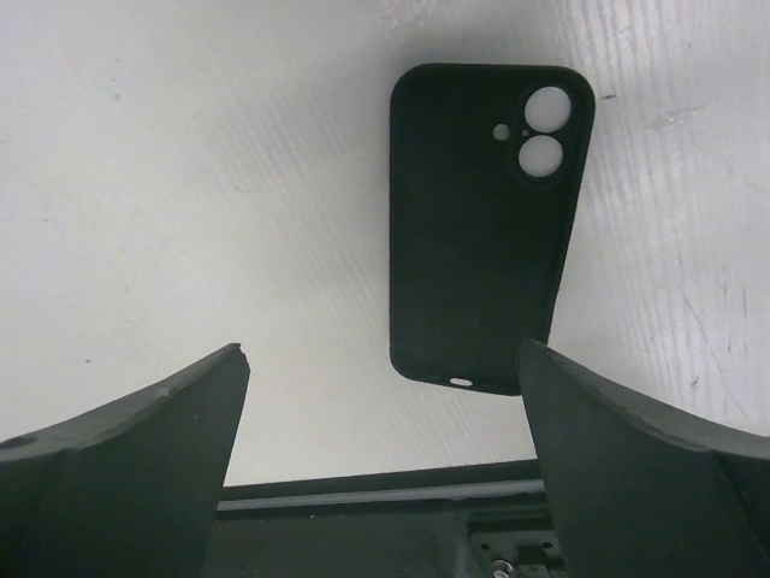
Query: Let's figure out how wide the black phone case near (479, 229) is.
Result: 7.6 centimetres.
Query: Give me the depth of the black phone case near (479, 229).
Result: 20.2 centimetres.
